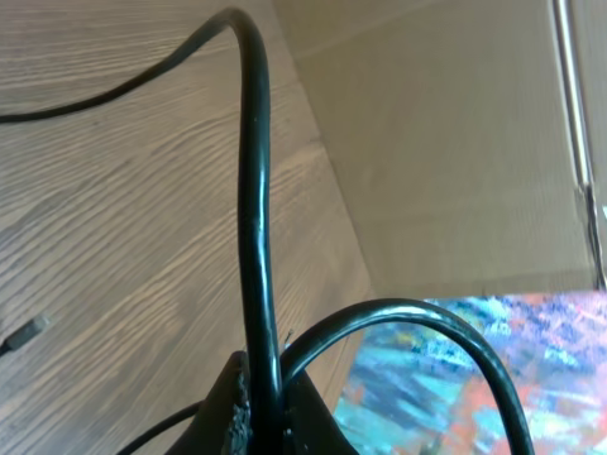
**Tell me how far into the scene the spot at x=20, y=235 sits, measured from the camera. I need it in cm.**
~32.1 centimeters.

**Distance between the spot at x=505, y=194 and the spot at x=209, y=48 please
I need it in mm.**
~596 millimeters.

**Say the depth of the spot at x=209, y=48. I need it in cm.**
~58.8 centimeters.

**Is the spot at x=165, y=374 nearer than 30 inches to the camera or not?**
Yes.

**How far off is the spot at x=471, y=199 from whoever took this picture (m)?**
~0.833 meters.

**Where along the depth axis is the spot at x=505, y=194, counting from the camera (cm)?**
~80.8 centimeters.

